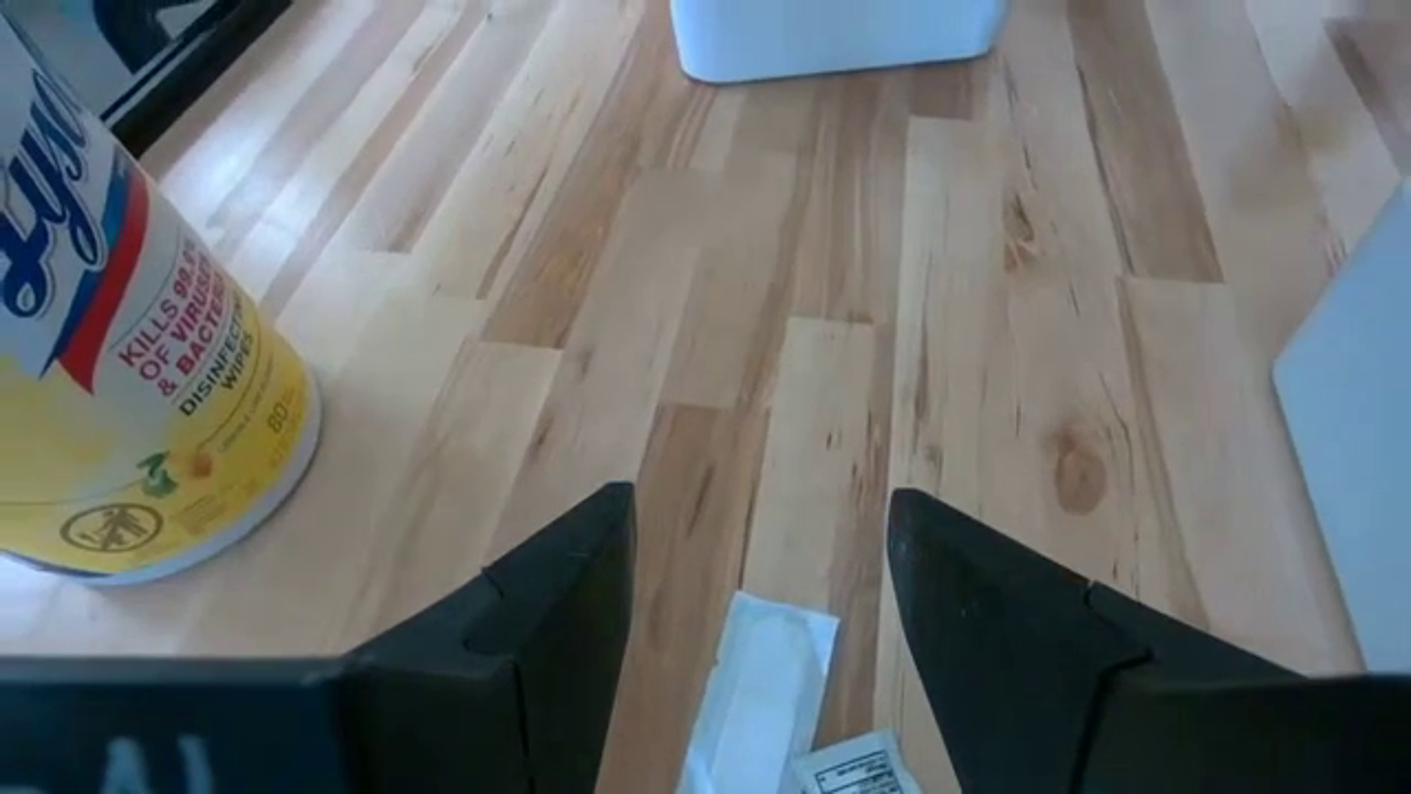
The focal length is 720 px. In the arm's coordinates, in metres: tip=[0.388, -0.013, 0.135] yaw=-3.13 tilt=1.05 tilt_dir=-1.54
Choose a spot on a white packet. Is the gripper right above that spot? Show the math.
White packet: pixel (759, 676)
Where the gripper would land: (765, 750)
Error right in the image ≈ -0.001 m
Error up in the image ≈ 0.021 m
Image right, in the arm's axes = (cos(yaw), sin(yaw)) = (cos(-3.13), sin(-3.13)) = (-1.000, -0.012)
Image up, in the arm's axes = (-sin(yaw), cos(yaw)) = (0.012, -1.000)
Move = error right × image right + error up × image up = -0.001 × (-1.000, -0.012) + 0.021 × (0.012, -1.000) = (0.001, -0.021) m
Target = tip + move = (0.388, -0.013) + (0.001, -0.021) = (0.389, -0.034) m
Length of the move = √(0.001² + (-0.021)²) = 0.021 m
Lined up (within 0.02 m)? 0.021 ≥ 0.02, so no
